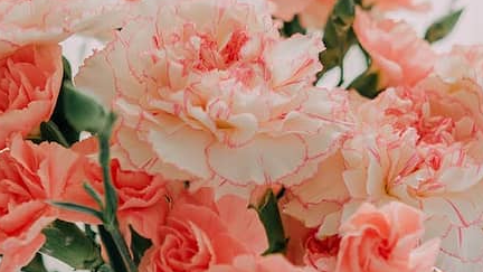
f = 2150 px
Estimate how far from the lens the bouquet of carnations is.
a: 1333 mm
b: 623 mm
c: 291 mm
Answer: b: 623 mm
